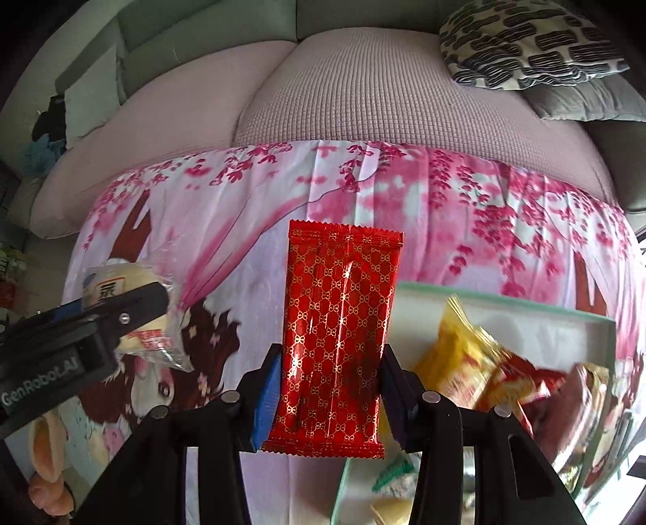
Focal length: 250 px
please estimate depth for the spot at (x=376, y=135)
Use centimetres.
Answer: 27.2 centimetres.
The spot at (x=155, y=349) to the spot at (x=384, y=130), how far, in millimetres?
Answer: It comes to 329 millimetres.
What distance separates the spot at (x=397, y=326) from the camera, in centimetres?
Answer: About 19.4 centimetres.
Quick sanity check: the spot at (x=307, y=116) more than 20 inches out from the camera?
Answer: no
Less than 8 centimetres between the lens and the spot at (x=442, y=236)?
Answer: no
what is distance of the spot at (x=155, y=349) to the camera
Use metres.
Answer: Its depth is about 0.116 metres.
